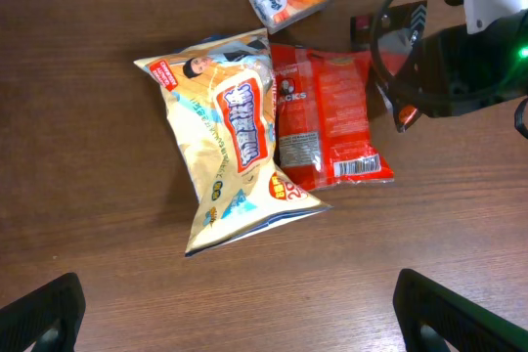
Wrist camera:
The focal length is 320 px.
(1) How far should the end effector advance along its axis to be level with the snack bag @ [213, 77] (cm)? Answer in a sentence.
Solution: That'd be 22.4cm.
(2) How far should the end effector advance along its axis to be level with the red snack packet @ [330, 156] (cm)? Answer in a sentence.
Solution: That'd be 20.7cm.
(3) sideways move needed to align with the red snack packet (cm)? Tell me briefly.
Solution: Something like 8.5cm to the right.
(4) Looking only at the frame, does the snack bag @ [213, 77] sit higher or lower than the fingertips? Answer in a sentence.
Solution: The snack bag @ [213, 77] is higher in the frame.
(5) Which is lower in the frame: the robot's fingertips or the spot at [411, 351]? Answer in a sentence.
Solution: In the frame, the spot at [411, 351] appears lower than the robot's fingertips.
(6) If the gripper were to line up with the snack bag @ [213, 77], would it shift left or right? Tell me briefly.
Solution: Should be left.
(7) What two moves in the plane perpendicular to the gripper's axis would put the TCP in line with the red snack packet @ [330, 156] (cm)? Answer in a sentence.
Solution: The gripper should go 8.5cm to the right and 4.3cm down.
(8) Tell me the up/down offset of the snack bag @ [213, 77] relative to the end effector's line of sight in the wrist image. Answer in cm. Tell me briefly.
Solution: Roughly 2.7cm up.
